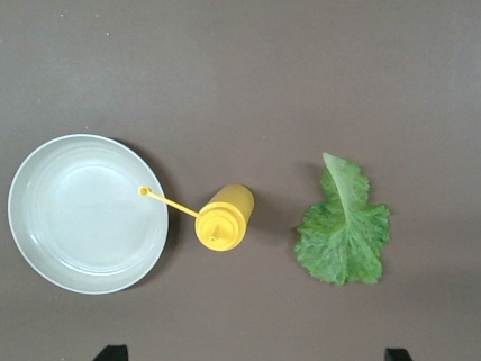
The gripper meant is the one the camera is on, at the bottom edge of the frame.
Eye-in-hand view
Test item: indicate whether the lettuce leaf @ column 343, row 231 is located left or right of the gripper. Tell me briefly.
Going by the photo, right.

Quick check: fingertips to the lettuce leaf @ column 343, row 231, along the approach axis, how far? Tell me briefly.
358 millimeters along the approach axis.

